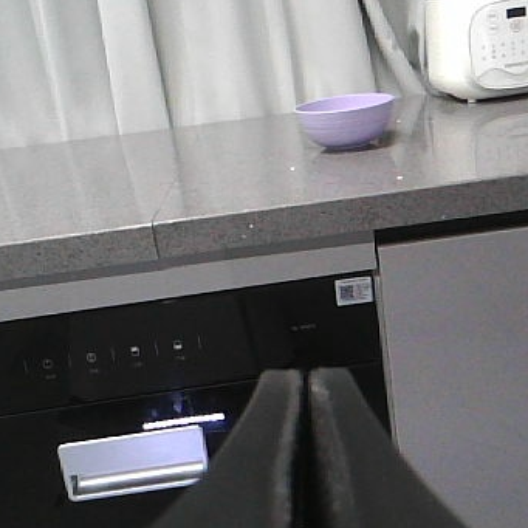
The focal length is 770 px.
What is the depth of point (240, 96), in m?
1.406
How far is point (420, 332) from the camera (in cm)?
86.0
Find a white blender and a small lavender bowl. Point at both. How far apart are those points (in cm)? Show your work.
White blender: pixel (496, 27), depth ~ 117.3 cm
Small lavender bowl: pixel (341, 123), depth ~ 97.5 cm
Offset across the image ~ 29.7 cm
Depth offset = 117.3 - 97.5 = 19.8 cm
Straight-line distance = sqrt(offset across the image**2 + depth offset**2) = sqrt(29.7**2 + 19.8**2) = 35.7 cm
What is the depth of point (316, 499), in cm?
9.9
